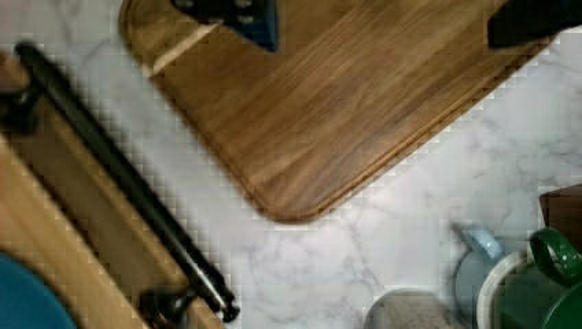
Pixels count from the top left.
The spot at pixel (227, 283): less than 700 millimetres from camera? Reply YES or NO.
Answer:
YES.
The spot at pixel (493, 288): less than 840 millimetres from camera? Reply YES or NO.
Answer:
YES.
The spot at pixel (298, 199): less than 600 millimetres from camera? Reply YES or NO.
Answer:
YES.
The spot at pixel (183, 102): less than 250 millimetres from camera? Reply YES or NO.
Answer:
NO.
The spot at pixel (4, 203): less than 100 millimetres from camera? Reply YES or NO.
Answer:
NO.
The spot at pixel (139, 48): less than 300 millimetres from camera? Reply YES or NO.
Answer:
NO.
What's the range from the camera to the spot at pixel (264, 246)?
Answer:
442 millimetres.
